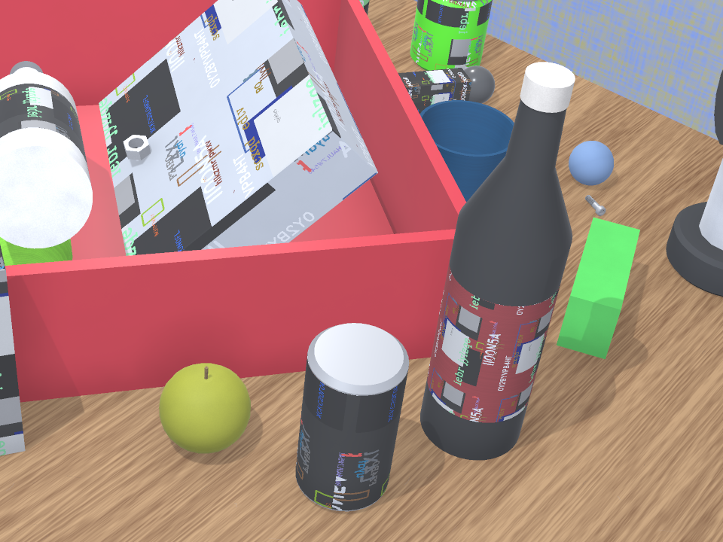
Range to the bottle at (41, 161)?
32.8 inches
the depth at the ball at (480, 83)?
49.0 inches
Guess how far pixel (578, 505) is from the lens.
34.2 inches
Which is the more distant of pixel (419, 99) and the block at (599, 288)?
Pixel (419, 99)
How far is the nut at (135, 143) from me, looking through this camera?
40.1 inches
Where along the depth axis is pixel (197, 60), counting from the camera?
41.3 inches
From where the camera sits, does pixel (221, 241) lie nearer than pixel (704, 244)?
Yes
